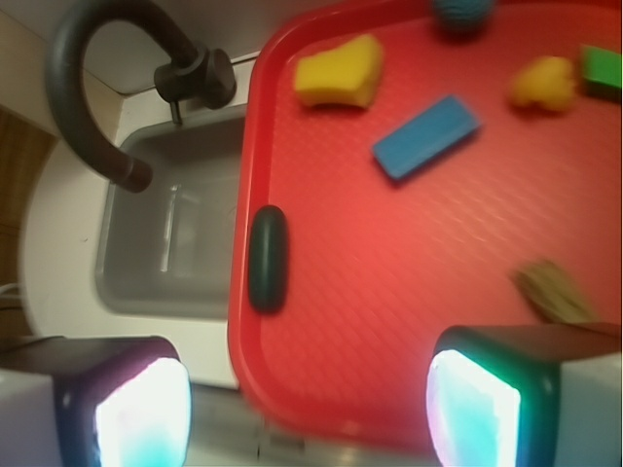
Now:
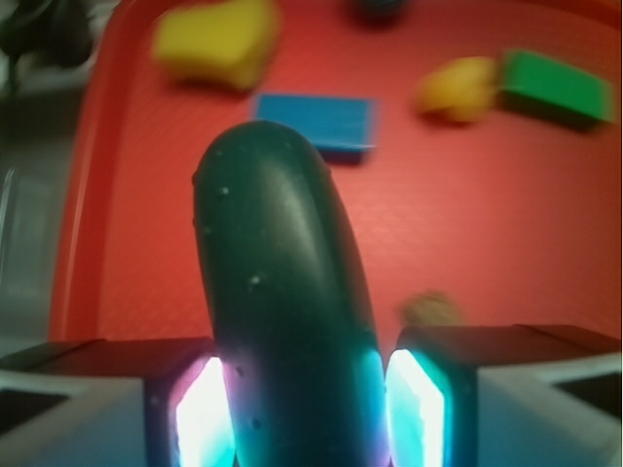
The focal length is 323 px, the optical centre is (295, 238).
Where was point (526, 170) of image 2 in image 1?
[617, 149]
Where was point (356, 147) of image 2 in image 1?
[462, 142]
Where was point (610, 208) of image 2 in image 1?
out of view
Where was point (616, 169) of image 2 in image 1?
out of view
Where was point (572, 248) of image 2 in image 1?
out of view
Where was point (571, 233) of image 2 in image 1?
out of view
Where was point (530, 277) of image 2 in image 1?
out of view
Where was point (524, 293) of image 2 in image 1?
out of view
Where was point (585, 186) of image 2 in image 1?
out of view
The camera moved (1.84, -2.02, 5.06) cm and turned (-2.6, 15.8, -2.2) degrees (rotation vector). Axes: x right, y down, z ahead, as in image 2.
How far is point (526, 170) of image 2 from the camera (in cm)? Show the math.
Same point in image 1: (617, 149)
Lens distortion: too large to triangulate
Depth by eye ≈ 17.8 cm
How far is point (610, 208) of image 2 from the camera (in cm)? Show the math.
Same point in image 1: out of view, so can't triangulate
Depth by eye ≈ 17.1 cm
